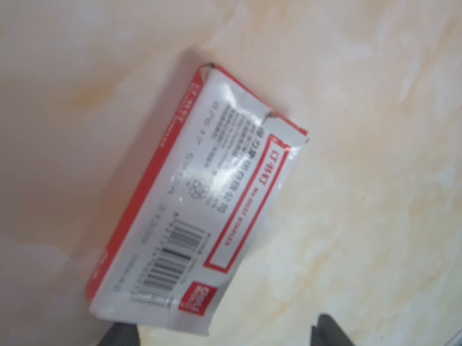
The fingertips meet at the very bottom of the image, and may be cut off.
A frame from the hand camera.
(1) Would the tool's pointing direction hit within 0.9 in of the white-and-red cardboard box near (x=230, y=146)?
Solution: no
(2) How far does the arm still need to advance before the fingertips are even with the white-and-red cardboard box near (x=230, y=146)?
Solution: about 0.020 m
